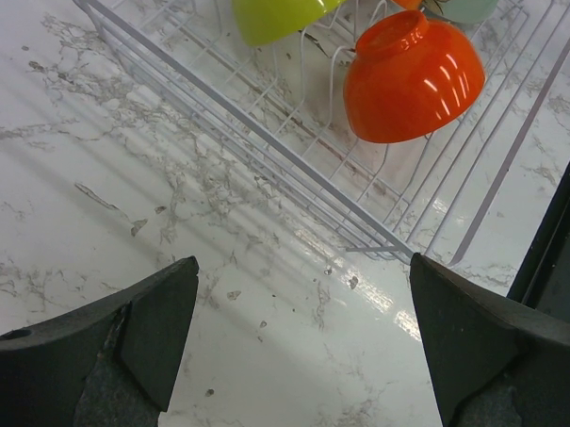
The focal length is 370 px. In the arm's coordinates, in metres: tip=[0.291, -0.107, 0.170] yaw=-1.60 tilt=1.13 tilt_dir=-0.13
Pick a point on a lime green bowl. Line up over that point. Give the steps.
Lime green bowl: at (268, 15)
Spot straight below the gripper: (262, 288)
Error right in the picture ≈ -0.009 m
Error up in the picture ≈ 0.183 m
Picture right, in the arm's axes = (cos(yaw), sin(yaw)) = (cos(-1.60), sin(-1.60)) = (-0.029, -1.000)
Picture up, in the arm's axes = (-sin(yaw), cos(yaw)) = (1.000, -0.029)
Move = error right × picture right + error up × picture up = -0.009 × (-0.029, -1.000) + 0.183 × (1.000, -0.029) = (0.183, 0.004) m
Target = tip + move = (0.291, -0.107) + (0.183, 0.004) = (0.474, -0.103) m
Length of the move = √(0.183² + 0.004²) = 0.183 m
Lined up to begin with (within 0.02 m)? 0.183 ≥ 0.02, so no
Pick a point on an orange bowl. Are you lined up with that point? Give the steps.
Orange bowl: at (415, 75)
Spot straight below the gripper: (262, 288)
Error right in the picture ≈ 0.089 m
Error up in the picture ≈ 0.137 m
Picture right, in the arm's axes = (cos(yaw), sin(yaw)) = (cos(-1.60), sin(-1.60)) = (-0.029, -1.000)
Picture up, in the arm's axes = (-sin(yaw), cos(yaw)) = (1.000, -0.029)
Move = error right × picture right + error up × picture up = 0.089 × (-0.029, -1.000) + 0.137 × (1.000, -0.029) = (0.134, -0.093) m
Target = tip + move = (0.291, -0.107) + (0.134, -0.093) = (0.425, -0.200) m
Length of the move = √(0.134² + (-0.093)²) = 0.163 m
Lined up (within 0.02 m)? 0.163 ≥ 0.02, so no
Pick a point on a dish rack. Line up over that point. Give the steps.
Dish rack: at (392, 201)
Spot straight below the gripper: (262, 288)
Error right in the picture ≈ 0.123 m
Error up in the picture ≈ 0.084 m
Picture right, in the arm's axes = (cos(yaw), sin(yaw)) = (cos(-1.60), sin(-1.60)) = (-0.029, -1.000)
Picture up, in the arm's axes = (-sin(yaw), cos(yaw)) = (1.000, -0.029)
Move = error right × picture right + error up × picture up = 0.123 × (-0.029, -1.000) + 0.084 × (1.000, -0.029) = (0.080, -0.125) m
Target = tip + move = (0.291, -0.107) + (0.080, -0.125) = (0.371, -0.232) m
Length of the move = √(0.080² + (-0.125)²) = 0.148 m
Lined up to begin with (within 0.02 m)? 0.148 ≥ 0.02, so no
